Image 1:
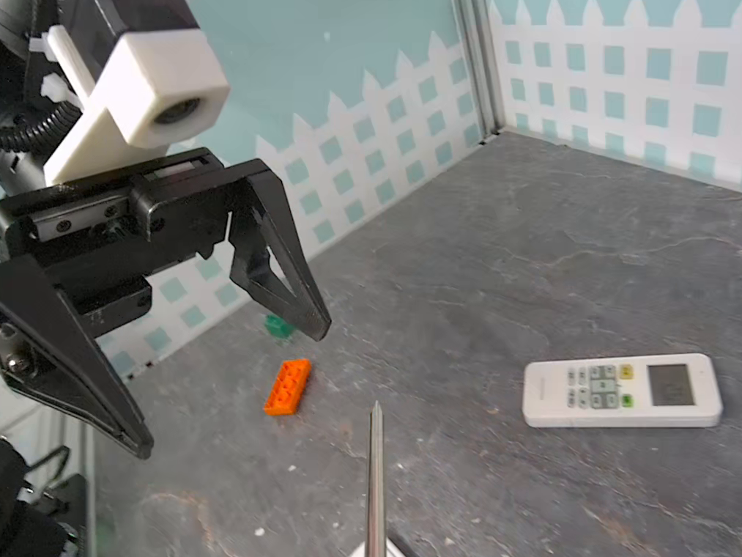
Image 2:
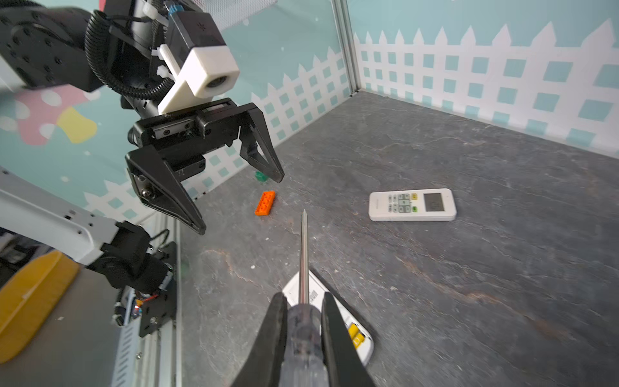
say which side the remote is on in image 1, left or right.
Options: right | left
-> right
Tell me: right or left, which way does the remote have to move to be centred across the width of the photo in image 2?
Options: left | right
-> left
